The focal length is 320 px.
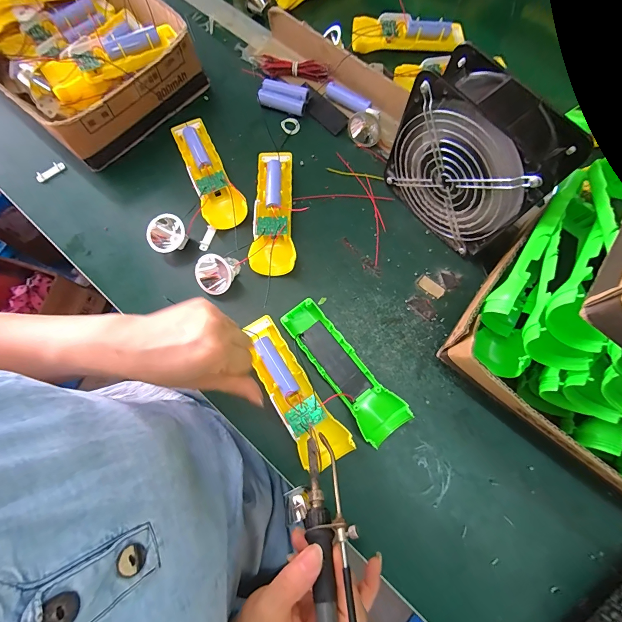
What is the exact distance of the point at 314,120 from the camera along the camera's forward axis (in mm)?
439

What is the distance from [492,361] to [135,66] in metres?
0.521

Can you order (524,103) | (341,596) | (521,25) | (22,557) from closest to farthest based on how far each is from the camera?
1. (22,557)
2. (341,596)
3. (524,103)
4. (521,25)

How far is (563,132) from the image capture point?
26.2 centimetres

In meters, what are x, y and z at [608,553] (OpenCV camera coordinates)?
(0.276, 0.225, 0.295)

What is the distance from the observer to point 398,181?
0.378m

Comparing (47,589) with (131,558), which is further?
(131,558)

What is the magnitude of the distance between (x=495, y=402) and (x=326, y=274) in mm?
230

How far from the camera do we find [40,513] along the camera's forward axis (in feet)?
0.499

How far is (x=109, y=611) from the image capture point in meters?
0.157

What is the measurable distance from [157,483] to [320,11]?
0.709 metres

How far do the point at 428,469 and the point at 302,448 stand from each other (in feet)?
0.431

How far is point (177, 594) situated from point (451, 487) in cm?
25.4

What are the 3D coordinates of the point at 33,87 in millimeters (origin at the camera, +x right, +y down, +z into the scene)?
(-326, -263, 374)

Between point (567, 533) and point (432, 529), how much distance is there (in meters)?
0.124

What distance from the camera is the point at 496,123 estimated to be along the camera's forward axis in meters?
0.253

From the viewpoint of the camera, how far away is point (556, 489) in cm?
30.9

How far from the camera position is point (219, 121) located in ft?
1.438

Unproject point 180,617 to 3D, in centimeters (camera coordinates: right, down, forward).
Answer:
(-7.3, 17.2, 17.8)

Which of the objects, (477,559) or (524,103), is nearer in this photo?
(524,103)

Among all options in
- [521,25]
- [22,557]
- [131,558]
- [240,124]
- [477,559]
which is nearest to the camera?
[22,557]

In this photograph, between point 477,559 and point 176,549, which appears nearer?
point 176,549

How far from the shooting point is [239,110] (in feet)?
1.440
